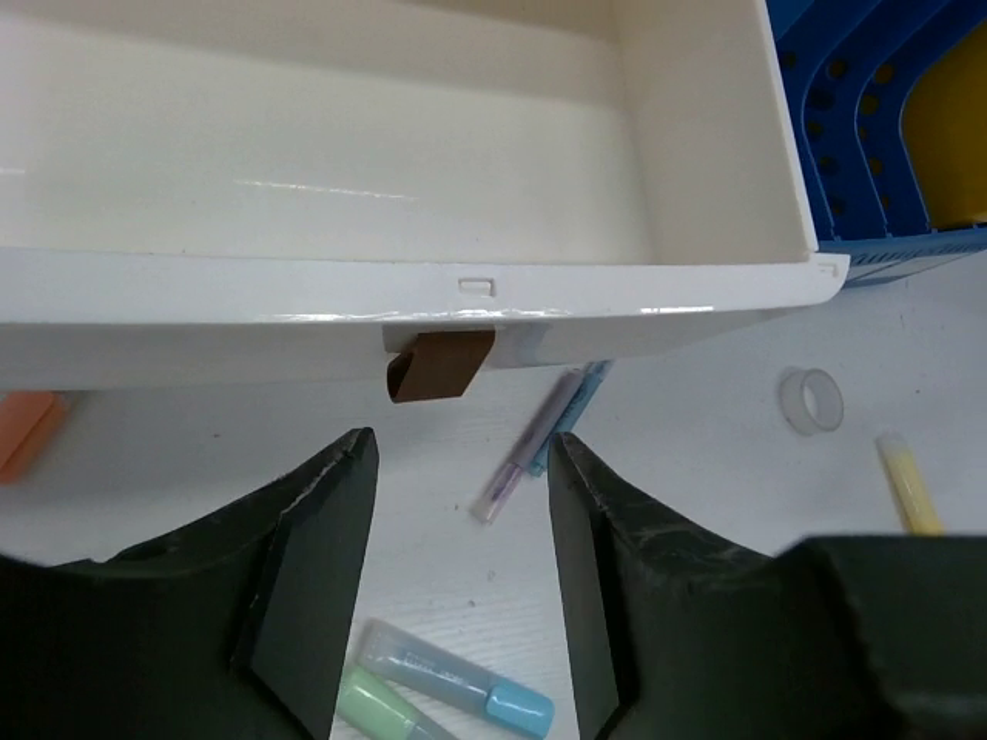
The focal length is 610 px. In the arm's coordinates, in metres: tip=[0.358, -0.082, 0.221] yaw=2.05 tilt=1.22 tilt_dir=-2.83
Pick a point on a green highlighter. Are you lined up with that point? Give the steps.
Green highlighter: at (367, 705)
Spot straight below the gripper: (316, 506)
Error right in the picture ≈ 0.030 m
Error up in the picture ≈ -0.098 m
Picture right, in the arm's axes = (cos(yaw), sin(yaw)) = (cos(2.05), sin(2.05)) = (-0.461, 0.887)
Picture up, in the arm's axes = (-sin(yaw), cos(yaw)) = (-0.887, -0.461)
Move = error right * picture right + error up * picture up = 0.030 * (-0.461, 0.887) + (-0.098) * (-0.887, -0.461) = (0.073, 0.072) m
Target = tip + move = (0.358, -0.082) + (0.073, 0.072) = (0.431, -0.010) m
Length of the move = sqrt(0.073^2 + 0.072^2) = 0.103 m
Lined up (within 0.02 m)? 0.103 >= 0.02, so no
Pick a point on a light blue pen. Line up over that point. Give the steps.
Light blue pen: at (574, 417)
Spot straight below the gripper: (316, 506)
Error right in the picture ≈ 0.157 m
Error up in the picture ≈ 0.063 m
Picture right, in the arm's axes = (cos(yaw), sin(yaw)) = (cos(2.05), sin(2.05)) = (-0.461, 0.887)
Picture up, in the arm's axes = (-sin(yaw), cos(yaw)) = (-0.887, -0.461)
Move = error right * picture right + error up * picture up = 0.157 * (-0.461, 0.887) + 0.063 * (-0.887, -0.461) = (-0.128, 0.110) m
Target = tip + move = (0.358, -0.082) + (-0.128, 0.110) = (0.230, 0.028) m
Length of the move = sqrt((-0.128)^2 + 0.110^2) = 0.169 m
Lined up before the move (within 0.02 m)? 0.169 >= 0.02, so no
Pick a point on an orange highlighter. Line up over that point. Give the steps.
Orange highlighter: at (33, 415)
Spot straight below the gripper: (316, 506)
Error right in the picture ≈ -0.134 m
Error up in the picture ≈ 0.033 m
Picture right, in the arm's axes = (cos(yaw), sin(yaw)) = (cos(2.05), sin(2.05)) = (-0.461, 0.887)
Picture up, in the arm's axes = (-sin(yaw), cos(yaw)) = (-0.887, -0.461)
Move = error right * picture right + error up * picture up = -0.134 * (-0.461, 0.887) + 0.033 * (-0.887, -0.461) = (0.033, -0.134) m
Target = tip + move = (0.358, -0.082) + (0.033, -0.134) = (0.391, -0.216) m
Length of the move = sqrt(0.033^2 + (-0.134)^2) = 0.138 m
Lined up before the move (within 0.02 m)? 0.138 >= 0.02, so no
